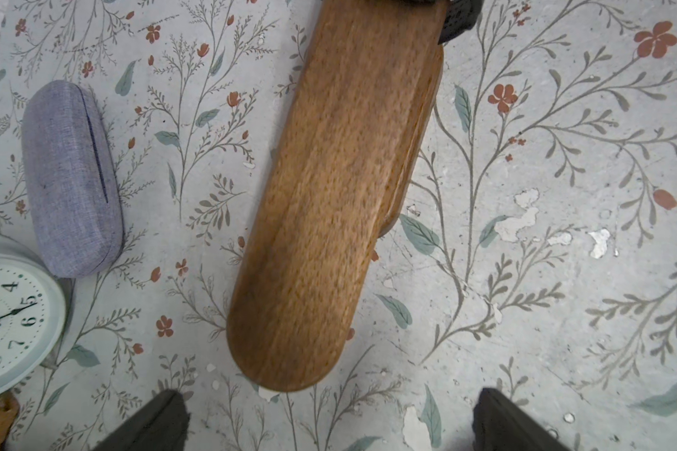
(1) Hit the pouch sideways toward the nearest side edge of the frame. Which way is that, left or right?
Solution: left
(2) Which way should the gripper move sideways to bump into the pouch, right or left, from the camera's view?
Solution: left
